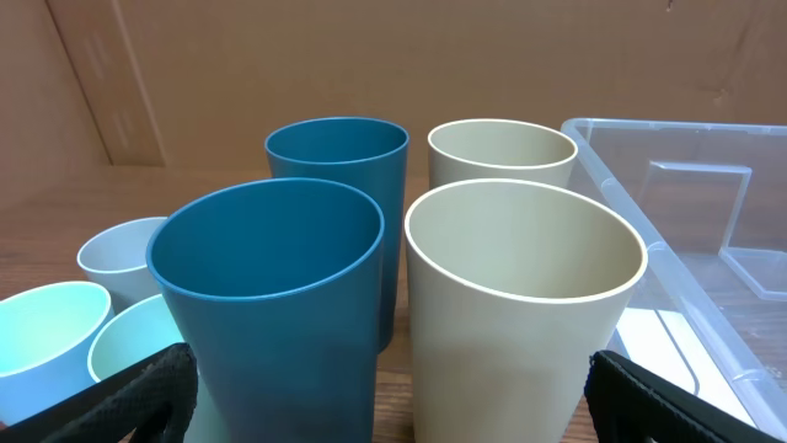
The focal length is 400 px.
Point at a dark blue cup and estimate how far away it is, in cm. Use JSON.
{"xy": [266, 252], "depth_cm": 20.6}
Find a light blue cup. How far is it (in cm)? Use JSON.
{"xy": [53, 315], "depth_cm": 25.9}
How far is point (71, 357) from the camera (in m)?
0.22
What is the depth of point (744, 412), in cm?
13.5
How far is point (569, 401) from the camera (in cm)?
16.0
